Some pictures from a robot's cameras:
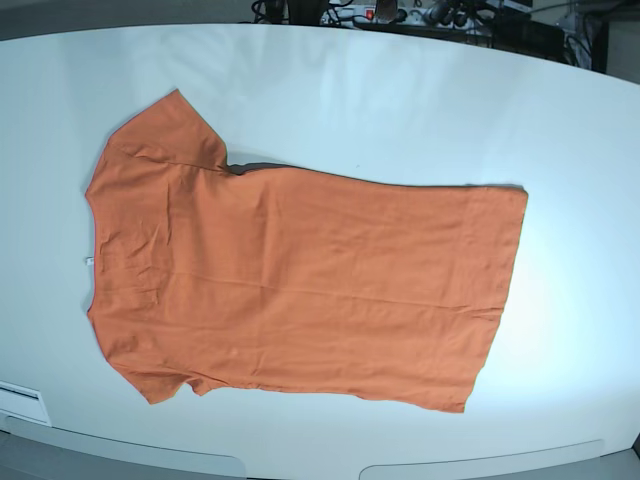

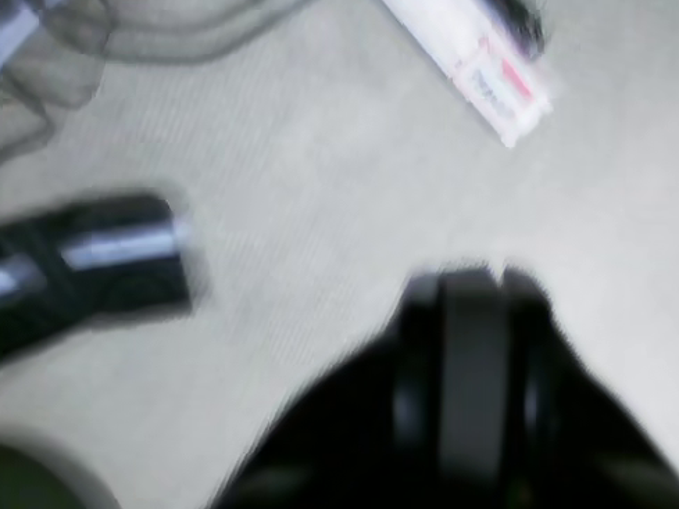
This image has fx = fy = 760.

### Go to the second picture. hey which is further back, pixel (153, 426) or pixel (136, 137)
Pixel (153, 426).

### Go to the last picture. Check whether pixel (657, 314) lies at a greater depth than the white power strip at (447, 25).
Yes

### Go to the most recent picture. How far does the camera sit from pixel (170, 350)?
Pixel (170, 350) sits about 82.3cm away.

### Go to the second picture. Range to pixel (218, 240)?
Looks like 78.2cm.

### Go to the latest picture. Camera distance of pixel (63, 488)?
It's about 87.1cm away.

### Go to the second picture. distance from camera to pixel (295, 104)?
Looks like 73.8cm.

